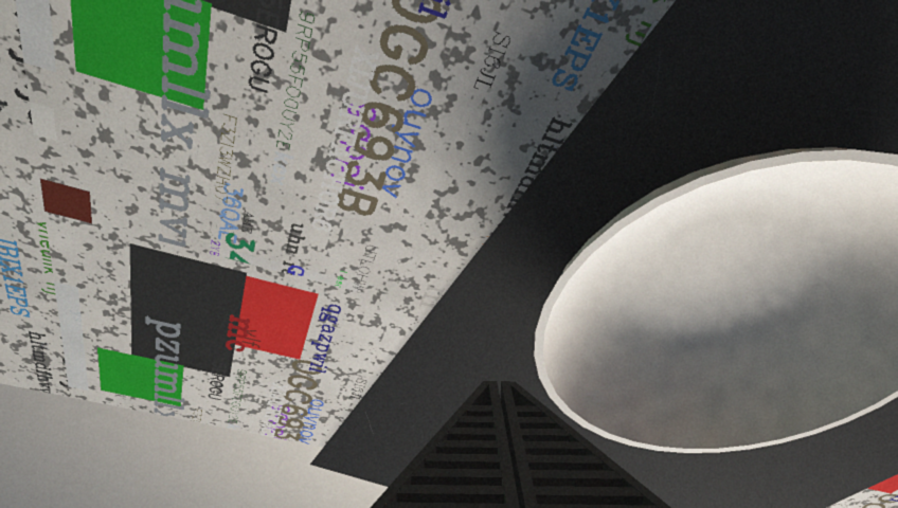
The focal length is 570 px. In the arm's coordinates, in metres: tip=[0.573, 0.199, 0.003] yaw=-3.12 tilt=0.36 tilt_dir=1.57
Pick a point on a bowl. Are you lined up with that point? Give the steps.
Bowl: pixel (733, 306)
Where the gripper would land: (484, 158)
Gap right in the image ≈ 0.099 m
Gap up in the image ≈ -0.060 m
Image right, in the arm's axes = (cos(yaw), sin(yaw)) = (cos(-3.12), sin(-3.12)) = (-1.000, -0.022)
Image up, in the arm's axes = (-sin(yaw), cos(yaw)) = (0.022, -1.000)
Move = gap right * image right + gap up * image up = 0.099 * (-1.000, -0.022) + (-0.060) * (0.022, -1.000) = (-0.100, 0.058) m
Goal = tip + move = (0.573, 0.199) + (-0.100, 0.058) = (0.473, 0.257) m
Length of the move = sqrt((-0.100)^2 + 0.058^2) = 0.116 m
Lined up (within 0.02 m)? 0.116 >= 0.02, so no
